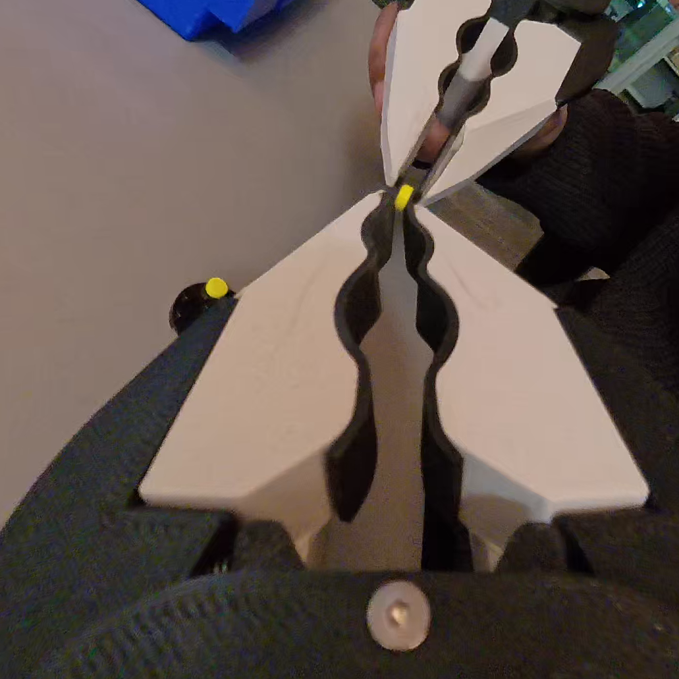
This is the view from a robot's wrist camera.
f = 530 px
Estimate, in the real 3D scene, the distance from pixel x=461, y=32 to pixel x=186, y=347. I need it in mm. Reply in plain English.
Measured point to point, pixel x=461, y=32 and pixel x=186, y=347 are 144 millimeters apart.
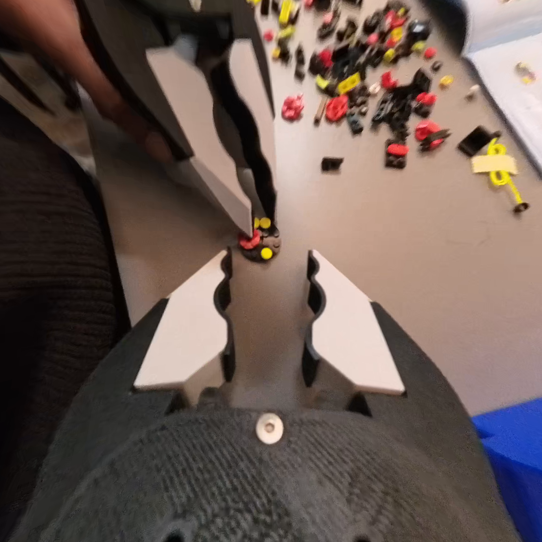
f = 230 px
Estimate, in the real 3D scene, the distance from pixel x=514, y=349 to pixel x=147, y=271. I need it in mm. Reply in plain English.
Measured point to point, pixel x=514, y=349 and pixel x=147, y=271 are 264 millimeters apart.
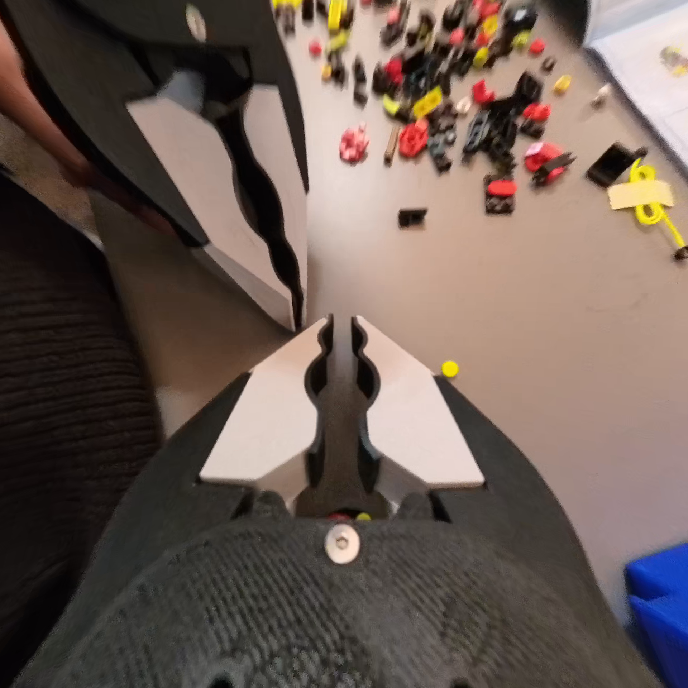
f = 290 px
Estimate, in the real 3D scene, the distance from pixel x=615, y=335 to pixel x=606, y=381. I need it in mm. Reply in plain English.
Measured point to point, pixel x=615, y=335 and pixel x=606, y=381 are 26 millimeters apart.
